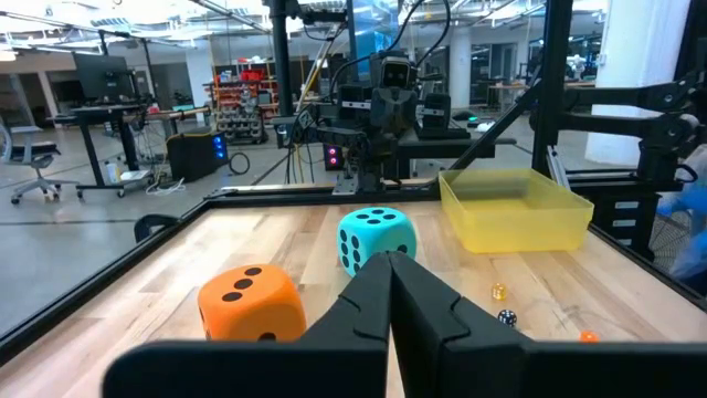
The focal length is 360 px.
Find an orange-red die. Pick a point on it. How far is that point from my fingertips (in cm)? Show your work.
Where the fingertips would meet: pixel (389, 265), depth ≈ 11.0 cm
Orange-red die: pixel (249, 297), depth ≈ 30.7 cm
Forward = object depth - fingertip depth = 30.7 - 11.0 = 19.7 cm
Right of the fingertips ≈ -10.3 cm
Down from the fingertips ≈ 6.3 cm
Distance = √(forward² + right² + down²) = √(19.7² + (-10.3)² + 6.3²) = 23.1 cm
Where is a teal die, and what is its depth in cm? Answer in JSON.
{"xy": [377, 230], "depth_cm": 43.8}
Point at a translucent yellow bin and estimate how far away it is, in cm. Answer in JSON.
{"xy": [514, 213], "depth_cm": 50.8}
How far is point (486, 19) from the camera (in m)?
4.265
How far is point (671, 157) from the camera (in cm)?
72.0
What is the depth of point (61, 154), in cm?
492.8
